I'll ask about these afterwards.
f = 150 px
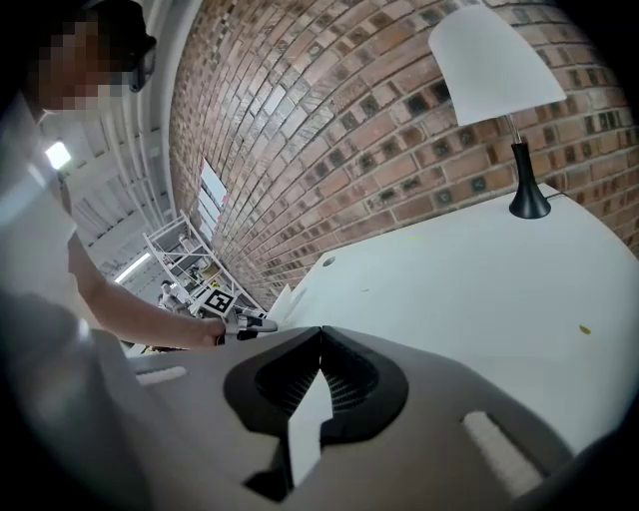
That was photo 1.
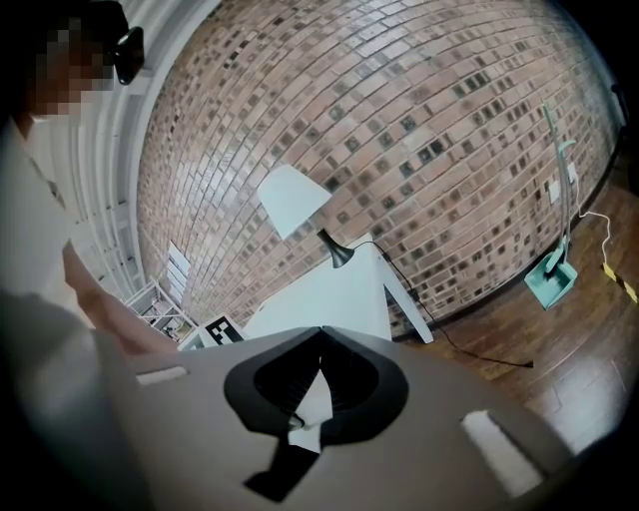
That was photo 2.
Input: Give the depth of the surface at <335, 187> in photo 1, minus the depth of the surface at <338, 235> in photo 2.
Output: -0.136 meters.
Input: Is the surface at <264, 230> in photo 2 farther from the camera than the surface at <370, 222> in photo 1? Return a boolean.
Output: True
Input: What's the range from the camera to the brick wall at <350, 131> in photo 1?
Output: 0.345 meters.
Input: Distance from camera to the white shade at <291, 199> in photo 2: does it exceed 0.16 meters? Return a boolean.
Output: True
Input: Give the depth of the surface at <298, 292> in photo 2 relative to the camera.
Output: 0.619 meters.
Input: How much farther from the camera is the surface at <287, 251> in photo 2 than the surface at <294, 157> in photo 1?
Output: 0.239 meters.
